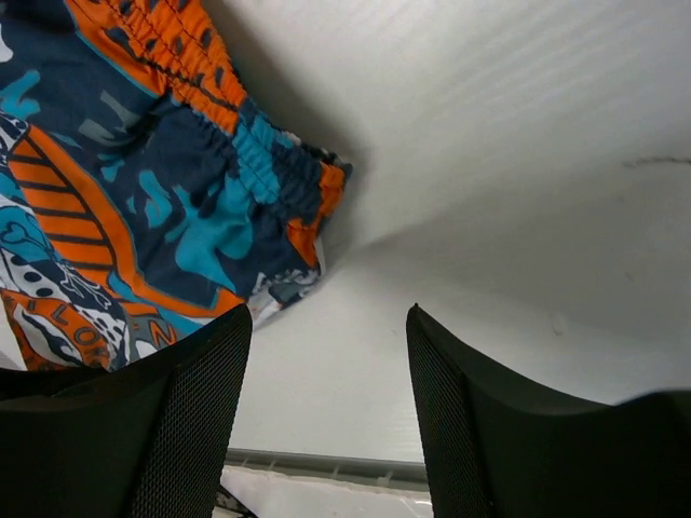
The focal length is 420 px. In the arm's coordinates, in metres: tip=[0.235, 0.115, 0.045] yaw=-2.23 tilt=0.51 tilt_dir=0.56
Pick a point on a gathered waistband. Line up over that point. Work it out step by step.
Gathered waistband: at (260, 162)
Going straight down, the gripper lands at: (373, 252)
Offset right in the image ≈ -0.029 m
Offset up in the image ≈ 0.046 m
Image right, in the arm's axes = (cos(yaw), sin(yaw)) = (cos(-2.23), sin(-2.23)) = (-0.612, -0.790)
Image up, in the arm's axes = (-sin(yaw), cos(yaw)) = (0.790, -0.612)
Move = offset right * image right + offset up * image up = -0.029 * (-0.612, -0.790) + 0.046 * (0.790, -0.612) = (0.054, -0.005) m
New position = tip + move = (0.235, 0.115) + (0.054, -0.005) = (0.289, 0.110) m
Length of the move = sqrt(0.054^2 + (-0.005)^2) = 0.054 m
Lined up before the move (within 0.02 m)? 0.054 >= 0.02, so no
